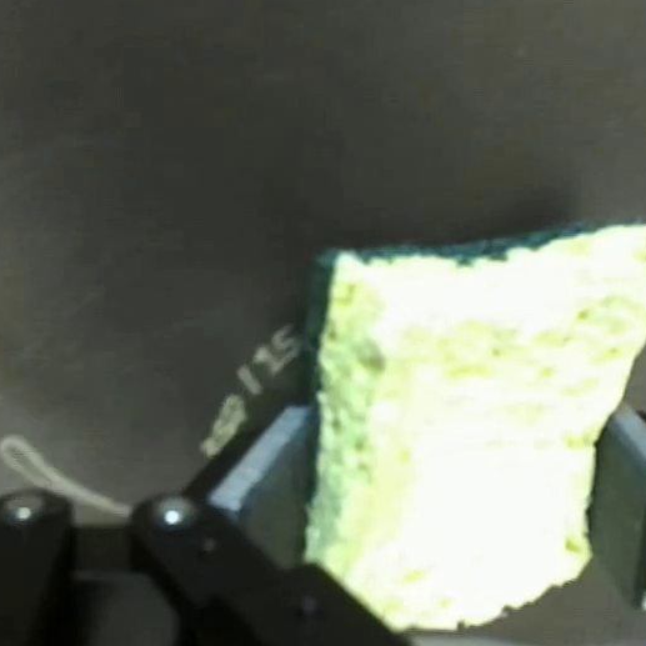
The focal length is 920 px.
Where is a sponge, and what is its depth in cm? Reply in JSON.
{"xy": [477, 387], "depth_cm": 13.8}
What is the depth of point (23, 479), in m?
0.157
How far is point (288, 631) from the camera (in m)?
0.093
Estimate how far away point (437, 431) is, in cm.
13.9
